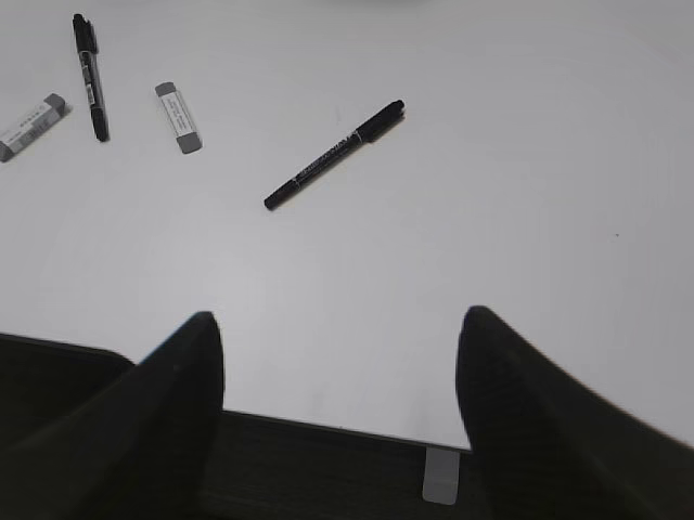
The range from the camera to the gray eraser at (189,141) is forty centimetres.
